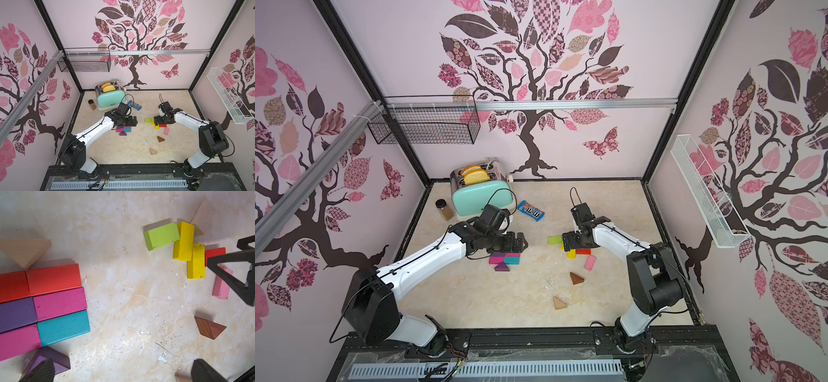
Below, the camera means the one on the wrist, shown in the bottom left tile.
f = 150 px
Question: would 0.04 m of forward travel leave the gripper short of the tan triangle at column 22, row 250
(yes/no)
Answer: Yes.

Question: Tell me whether the tan triangle at column 22, row 250 is left or right of the end effector.
Answer: Left.

Question: Must the jaws be moved left so they line up with the purple triangle at column 58, row 360? (yes/no)
Answer: Yes.

Question: wrist camera: gripper needs up or down to point at the tan triangle at column 22, row 250?
Answer: Needs to go up.

Question: How far is the purple triangle at column 58, row 360 in front of your fingers, counting only the direction they point (metres)?
Answer: 0.059 m from the fingertips.

